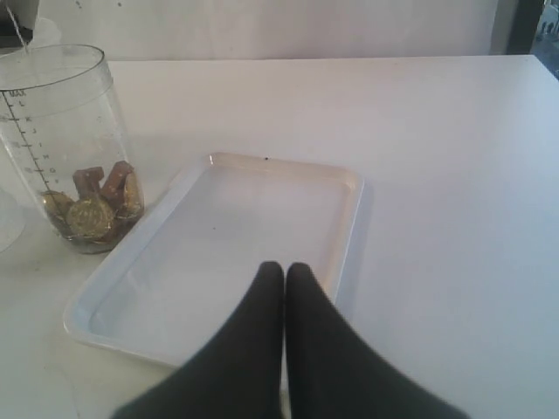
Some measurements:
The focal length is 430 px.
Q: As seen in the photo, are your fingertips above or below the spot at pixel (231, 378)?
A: above
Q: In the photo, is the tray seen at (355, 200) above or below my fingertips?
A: above
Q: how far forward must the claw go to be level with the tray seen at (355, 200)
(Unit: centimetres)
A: 23.8
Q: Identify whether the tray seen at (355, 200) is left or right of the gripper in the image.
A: right
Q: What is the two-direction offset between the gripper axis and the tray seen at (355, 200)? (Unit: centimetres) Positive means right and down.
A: [6.6, 6.0]
